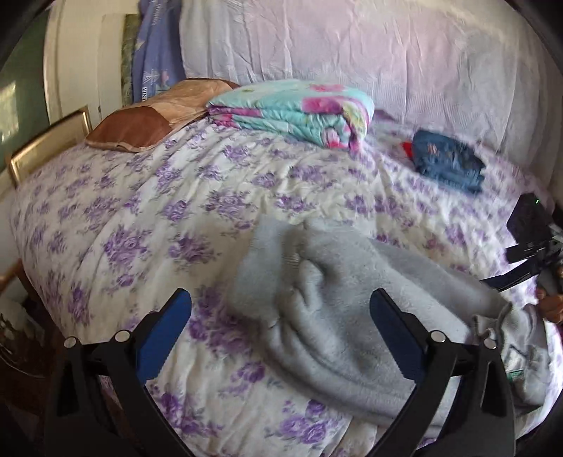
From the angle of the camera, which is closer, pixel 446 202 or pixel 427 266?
pixel 427 266

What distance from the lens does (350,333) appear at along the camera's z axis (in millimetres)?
131

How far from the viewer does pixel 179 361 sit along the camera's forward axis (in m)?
0.138

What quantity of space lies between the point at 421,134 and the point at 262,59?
68.7cm

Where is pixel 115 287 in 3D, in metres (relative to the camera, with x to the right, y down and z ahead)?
(-0.170, 0.058, 0.172)

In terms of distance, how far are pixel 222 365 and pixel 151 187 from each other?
293mm

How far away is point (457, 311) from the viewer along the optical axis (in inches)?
7.09

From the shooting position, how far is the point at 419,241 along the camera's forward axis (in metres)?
0.287

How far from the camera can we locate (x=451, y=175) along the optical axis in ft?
1.395

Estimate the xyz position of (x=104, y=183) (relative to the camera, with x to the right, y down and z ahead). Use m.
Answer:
(-0.345, -0.094, 0.317)

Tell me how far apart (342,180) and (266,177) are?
0.426 feet

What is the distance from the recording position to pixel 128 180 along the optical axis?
0.330 metres

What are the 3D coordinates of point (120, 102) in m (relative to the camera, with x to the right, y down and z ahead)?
(-1.109, -0.903, 1.002)

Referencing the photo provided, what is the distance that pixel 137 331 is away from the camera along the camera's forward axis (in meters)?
0.064

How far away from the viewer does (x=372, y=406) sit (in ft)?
0.367

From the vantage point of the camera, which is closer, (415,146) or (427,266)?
(427,266)

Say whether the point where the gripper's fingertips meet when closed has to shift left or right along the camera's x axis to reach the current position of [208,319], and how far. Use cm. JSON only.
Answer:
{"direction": "left", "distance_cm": 6.2}

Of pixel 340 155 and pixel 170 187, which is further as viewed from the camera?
pixel 340 155

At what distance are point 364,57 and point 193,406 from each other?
990 millimetres

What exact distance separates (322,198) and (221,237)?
16.0cm

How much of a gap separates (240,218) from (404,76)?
82.6 cm

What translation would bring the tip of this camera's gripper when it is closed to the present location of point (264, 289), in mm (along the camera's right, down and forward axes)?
(-10, 6, 19)

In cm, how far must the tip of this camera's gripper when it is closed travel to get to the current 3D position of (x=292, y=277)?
2.2

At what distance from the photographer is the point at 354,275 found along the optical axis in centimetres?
14.6

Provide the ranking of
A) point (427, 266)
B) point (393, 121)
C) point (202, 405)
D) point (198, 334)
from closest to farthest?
point (202, 405)
point (198, 334)
point (427, 266)
point (393, 121)

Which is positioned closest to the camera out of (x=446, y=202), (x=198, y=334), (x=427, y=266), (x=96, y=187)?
(x=198, y=334)

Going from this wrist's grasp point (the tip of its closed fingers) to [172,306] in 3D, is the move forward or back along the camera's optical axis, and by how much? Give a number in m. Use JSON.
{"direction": "back", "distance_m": 0.045}
